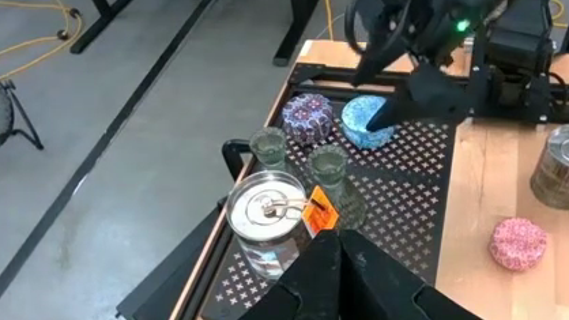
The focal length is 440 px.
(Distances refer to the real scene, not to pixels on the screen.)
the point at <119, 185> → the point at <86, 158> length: 0.28 m
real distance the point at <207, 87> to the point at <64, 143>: 0.75 m
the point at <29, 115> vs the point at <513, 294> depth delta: 1.87 m
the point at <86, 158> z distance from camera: 2.08 m
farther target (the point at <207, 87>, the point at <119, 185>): The point at <207, 87>
